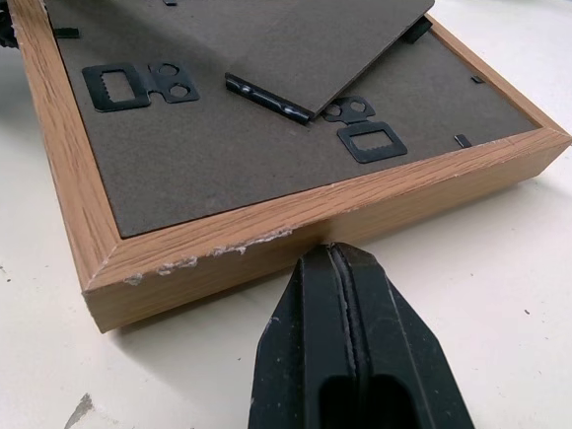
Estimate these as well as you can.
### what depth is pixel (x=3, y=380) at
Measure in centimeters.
Pixel (x=3, y=380) appears at a camera distance of 8.9cm.

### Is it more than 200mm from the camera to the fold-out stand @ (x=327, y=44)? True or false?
false

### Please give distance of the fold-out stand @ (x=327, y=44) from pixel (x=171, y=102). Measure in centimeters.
The actual distance between the fold-out stand @ (x=327, y=44) and pixel (x=171, y=102) is close to 6.8cm.

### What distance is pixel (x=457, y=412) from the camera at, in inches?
From where the picture was taken, pixel (x=457, y=412) is about 2.1in away.

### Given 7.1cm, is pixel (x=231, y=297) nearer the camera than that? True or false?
false

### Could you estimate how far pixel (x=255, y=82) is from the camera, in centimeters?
From where the picture was taken, pixel (x=255, y=82) is about 12.8cm away.

